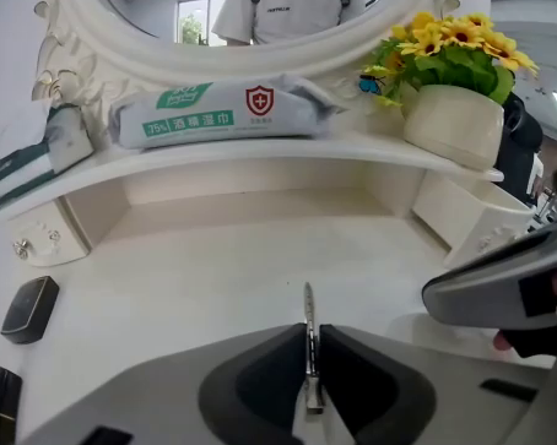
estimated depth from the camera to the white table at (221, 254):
7in
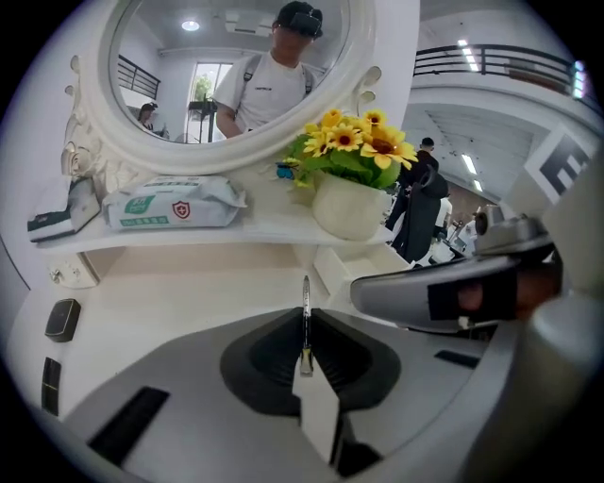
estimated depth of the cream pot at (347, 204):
7in
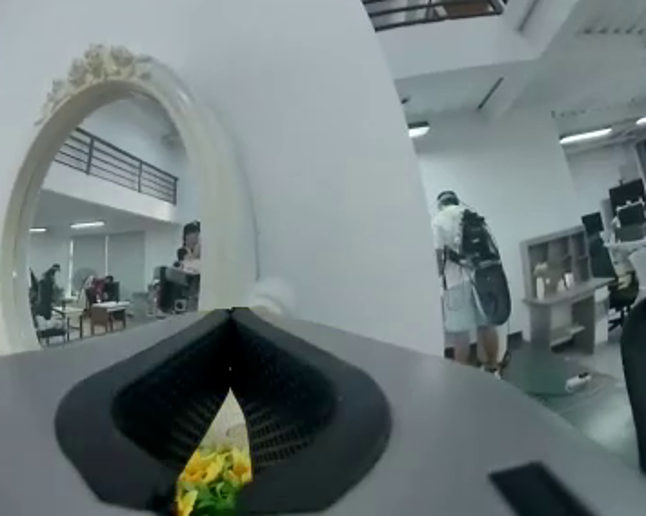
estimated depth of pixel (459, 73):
70in
